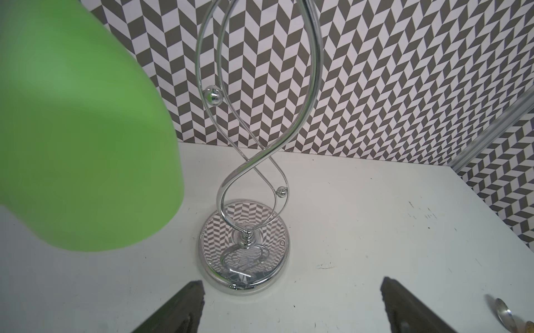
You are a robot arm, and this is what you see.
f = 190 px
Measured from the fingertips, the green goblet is 4.1 inches away.
